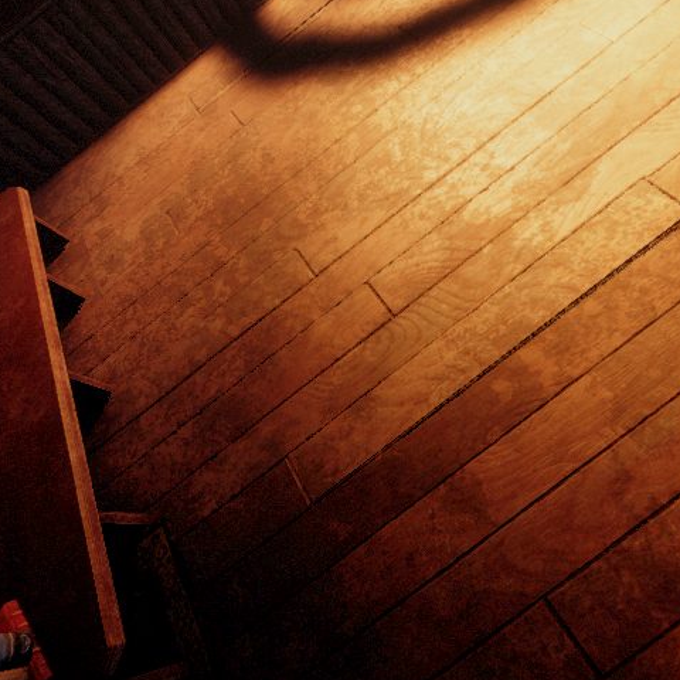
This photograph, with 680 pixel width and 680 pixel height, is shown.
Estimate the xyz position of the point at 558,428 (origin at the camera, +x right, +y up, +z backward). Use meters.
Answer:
(0.83, -0.33, -1.65)

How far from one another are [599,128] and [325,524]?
2199mm

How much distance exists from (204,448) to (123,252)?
163 cm

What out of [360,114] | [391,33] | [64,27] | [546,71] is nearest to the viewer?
[546,71]

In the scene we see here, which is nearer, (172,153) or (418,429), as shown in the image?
(418,429)

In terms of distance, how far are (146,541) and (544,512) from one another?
1.76 metres

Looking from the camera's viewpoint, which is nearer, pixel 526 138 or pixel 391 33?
pixel 526 138

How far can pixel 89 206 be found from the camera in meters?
3.58

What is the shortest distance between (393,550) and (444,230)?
1.45 meters

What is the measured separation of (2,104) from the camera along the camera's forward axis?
3496 mm

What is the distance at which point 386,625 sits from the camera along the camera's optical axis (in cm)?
166

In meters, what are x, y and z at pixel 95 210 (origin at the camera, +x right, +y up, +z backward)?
(-1.80, 0.97, -3.52)

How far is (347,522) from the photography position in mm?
1855

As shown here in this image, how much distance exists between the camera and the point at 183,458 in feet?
7.59

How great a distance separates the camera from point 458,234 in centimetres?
215

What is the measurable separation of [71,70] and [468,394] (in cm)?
378

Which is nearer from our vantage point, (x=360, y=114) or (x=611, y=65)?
(x=611, y=65)

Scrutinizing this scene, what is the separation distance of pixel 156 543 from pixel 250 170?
220 centimetres

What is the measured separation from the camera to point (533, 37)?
243cm

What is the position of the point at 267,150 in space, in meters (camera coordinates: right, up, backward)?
(-0.46, 1.24, -2.98)

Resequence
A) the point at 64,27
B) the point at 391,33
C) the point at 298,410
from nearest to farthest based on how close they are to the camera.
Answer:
the point at 298,410, the point at 391,33, the point at 64,27

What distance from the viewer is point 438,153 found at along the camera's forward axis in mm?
2389

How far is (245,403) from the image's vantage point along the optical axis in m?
2.29
